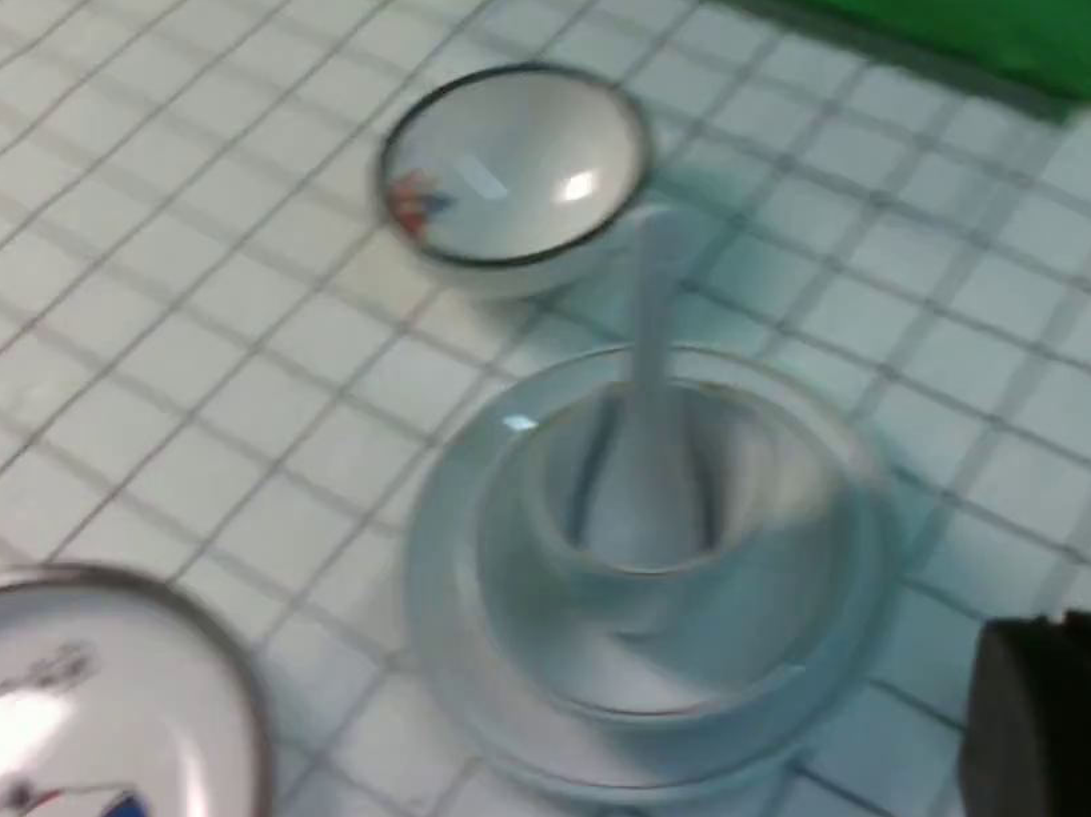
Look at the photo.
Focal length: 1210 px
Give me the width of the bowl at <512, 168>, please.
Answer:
0.116 metres
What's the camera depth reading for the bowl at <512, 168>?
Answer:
0.529 metres
